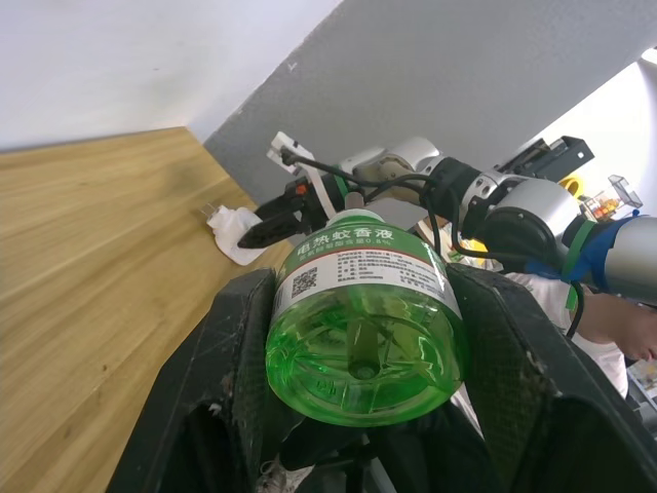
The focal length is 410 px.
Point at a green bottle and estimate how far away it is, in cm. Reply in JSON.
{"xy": [368, 351], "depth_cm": 7.8}
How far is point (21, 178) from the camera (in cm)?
33.2
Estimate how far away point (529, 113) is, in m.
0.67
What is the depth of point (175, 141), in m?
0.57
